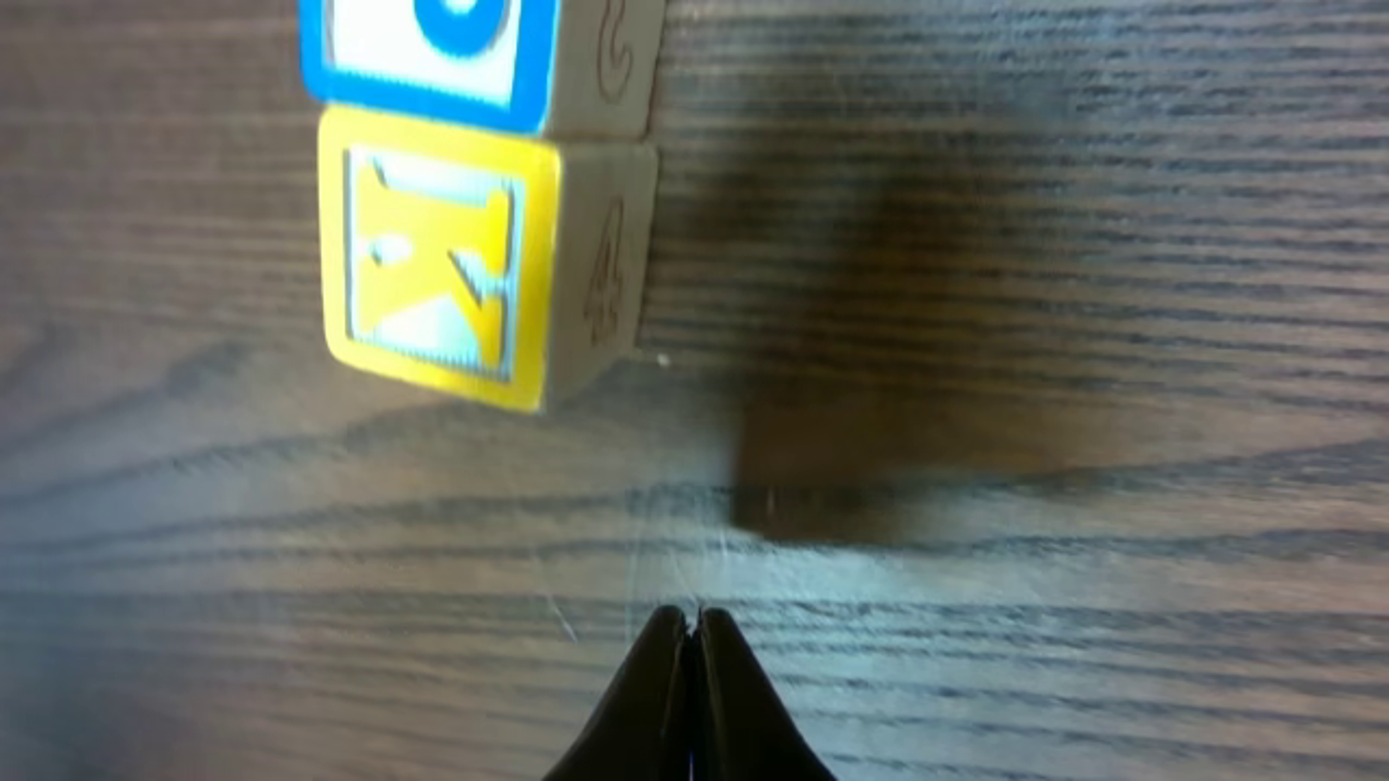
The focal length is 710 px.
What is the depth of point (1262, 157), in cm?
7.9
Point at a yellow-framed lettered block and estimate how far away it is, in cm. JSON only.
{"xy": [485, 224], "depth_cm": 7.5}
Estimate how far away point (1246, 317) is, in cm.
8.4
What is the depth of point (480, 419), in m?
0.120
